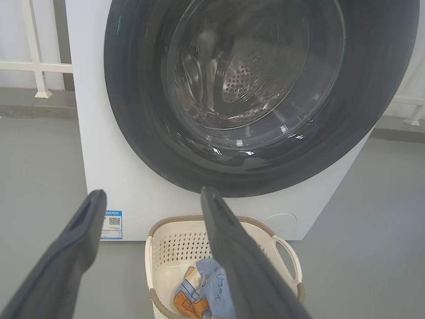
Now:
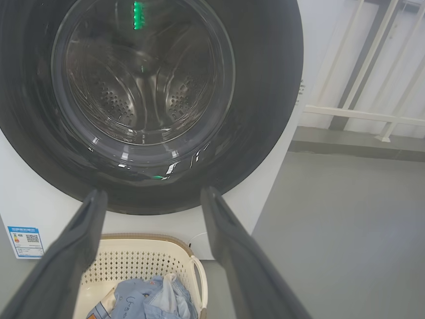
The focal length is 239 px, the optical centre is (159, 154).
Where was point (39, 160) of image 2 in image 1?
[145, 147]
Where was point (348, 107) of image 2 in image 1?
hidden
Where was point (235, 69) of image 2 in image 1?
[344, 58]
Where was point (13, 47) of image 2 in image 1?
[141, 34]
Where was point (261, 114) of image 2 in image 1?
[361, 101]
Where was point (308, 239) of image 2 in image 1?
[357, 219]
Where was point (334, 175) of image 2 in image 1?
[368, 158]
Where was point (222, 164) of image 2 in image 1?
[315, 149]
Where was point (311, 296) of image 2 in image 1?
[370, 271]
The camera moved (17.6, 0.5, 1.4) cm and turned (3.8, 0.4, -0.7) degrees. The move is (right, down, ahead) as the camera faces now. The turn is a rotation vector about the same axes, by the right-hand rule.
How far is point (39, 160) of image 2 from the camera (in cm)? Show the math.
Same point in image 1: (145, 147)
Lens distortion: small
Without the rotation = (145, 147) rotated by (-3.8, -0.4, 0.7) degrees = (143, 163)
Shift in x = 143 - 39 = 104 px
Pixels from centre = 143 - 159 = -16 px
Depth = (focal length · move right - pixels from centre · move ahead) / shift = (239 · 17.6 - (-16) · 1.4) / 104 = (4206.4 - (-22.4)) / 104 = 4228.8 / 104 = 40.7 cm
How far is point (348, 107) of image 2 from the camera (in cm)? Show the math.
Same point in image 1: hidden, so can't triangulate
Depth ≈ 133.7 cm
